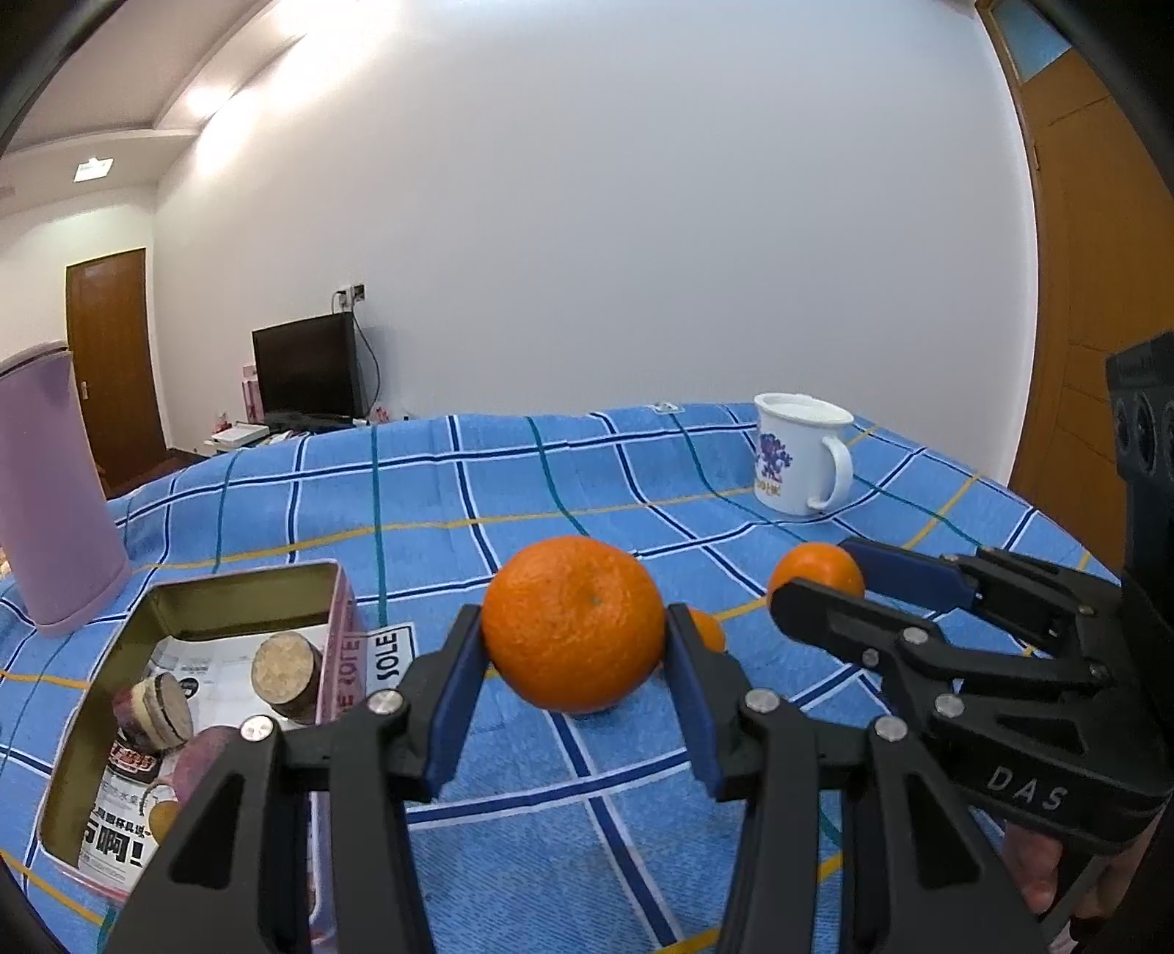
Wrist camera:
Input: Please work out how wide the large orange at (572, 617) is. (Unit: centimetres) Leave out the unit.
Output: 4.3
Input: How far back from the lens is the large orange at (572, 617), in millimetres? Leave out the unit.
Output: 97
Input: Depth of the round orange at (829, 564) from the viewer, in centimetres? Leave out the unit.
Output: 12.8
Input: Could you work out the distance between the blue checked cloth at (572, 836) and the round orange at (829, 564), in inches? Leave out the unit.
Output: 5.3
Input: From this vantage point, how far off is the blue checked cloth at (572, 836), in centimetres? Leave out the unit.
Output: 13.3
